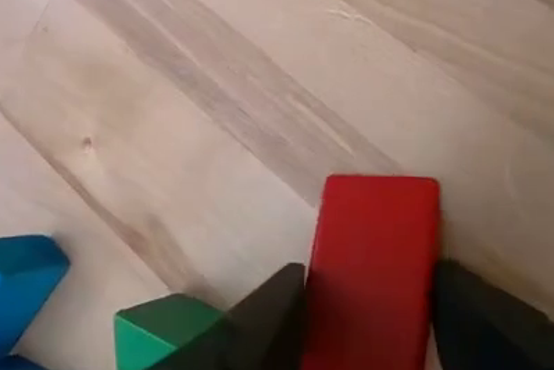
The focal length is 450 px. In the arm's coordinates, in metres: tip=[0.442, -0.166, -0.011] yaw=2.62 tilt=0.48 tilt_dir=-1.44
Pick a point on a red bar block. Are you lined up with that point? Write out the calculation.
Red bar block: at (368, 302)
Going straight down, the gripper lands at: (371, 287)
Error right in the picture ≈ 0.004 m
Error up in the picture ≈ 0.000 m
Picture right, in the arm's axes = (cos(yaw), sin(yaw)) = (cos(2.62), sin(2.62)) = (-0.867, 0.498)
Picture up, in the arm's axes = (-sin(yaw), cos(yaw)) = (-0.498, -0.867)
Move = error right × picture right + error up × picture up = 0.004 × (-0.867, 0.498) + 0.000 × (-0.498, -0.867) = (-0.003, 0.002) m
Goal = tip + move = (0.442, -0.166) + (-0.003, 0.002) = (0.439, -0.164) m
Length of the move = √((-0.003)² + 0.002²) = 0.004 m
Lined up (within 0.02 m)? 0.004 < 0.02, so yes
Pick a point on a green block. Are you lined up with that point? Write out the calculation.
Green block: at (167, 333)
Going straight down, the gripper lands at: (371, 287)
Error right in the picture ≈ -0.037 m
Error up in the picture ≈ -0.008 m
Picture right, in the arm's axes = (cos(yaw), sin(yaw)) = (cos(2.62), sin(2.62)) = (-0.867, 0.498)
Picture up, in the arm's axes = (-sin(yaw), cos(yaw)) = (-0.498, -0.867)
Move = error right × picture right + error up × picture up = -0.037 × (-0.867, 0.498) + (-0.008) × (-0.498, -0.867) = (0.036, -0.011) m
Goal = tip + move = (0.442, -0.166) + (0.036, -0.011) = (0.478, -0.177) m
Length of the move = √(0.036² + (-0.011)²) = 0.038 m
Lined up (within 0.02 m)? 0.038 ≥ 0.02, so no
